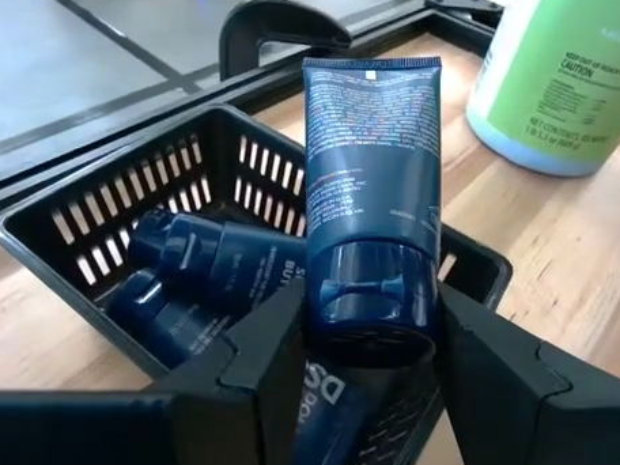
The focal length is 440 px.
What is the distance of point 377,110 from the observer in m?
0.103

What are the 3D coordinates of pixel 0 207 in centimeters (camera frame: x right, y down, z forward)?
(-14.5, -1.2, 21.1)

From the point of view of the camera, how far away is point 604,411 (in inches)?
1.80

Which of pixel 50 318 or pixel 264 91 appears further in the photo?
pixel 264 91

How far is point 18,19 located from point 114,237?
2.581 m

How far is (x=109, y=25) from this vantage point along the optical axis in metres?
2.223

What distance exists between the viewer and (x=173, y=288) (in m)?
0.163

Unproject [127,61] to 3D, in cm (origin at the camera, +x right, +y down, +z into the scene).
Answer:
(-81.6, -76.4, 199.6)

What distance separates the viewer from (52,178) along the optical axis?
222 millimetres

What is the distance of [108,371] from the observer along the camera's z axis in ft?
0.580

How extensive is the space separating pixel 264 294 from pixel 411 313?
8.2 centimetres

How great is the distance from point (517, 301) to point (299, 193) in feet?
0.400

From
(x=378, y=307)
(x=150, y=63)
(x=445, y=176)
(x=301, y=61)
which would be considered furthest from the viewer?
(x=150, y=63)

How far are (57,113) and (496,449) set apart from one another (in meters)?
1.951

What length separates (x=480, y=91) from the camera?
0.303 meters

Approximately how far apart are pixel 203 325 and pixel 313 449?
0.057 metres

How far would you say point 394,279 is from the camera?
0.088 m

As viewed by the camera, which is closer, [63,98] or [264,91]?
[264,91]

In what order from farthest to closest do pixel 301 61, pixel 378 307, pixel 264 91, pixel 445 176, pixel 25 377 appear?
pixel 301 61, pixel 264 91, pixel 445 176, pixel 25 377, pixel 378 307

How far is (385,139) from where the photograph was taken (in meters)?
0.100

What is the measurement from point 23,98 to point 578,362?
209.4 centimetres

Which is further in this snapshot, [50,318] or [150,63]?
[150,63]

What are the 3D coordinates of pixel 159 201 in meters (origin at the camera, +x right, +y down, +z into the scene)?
(-0.068, -0.014, 0.201)
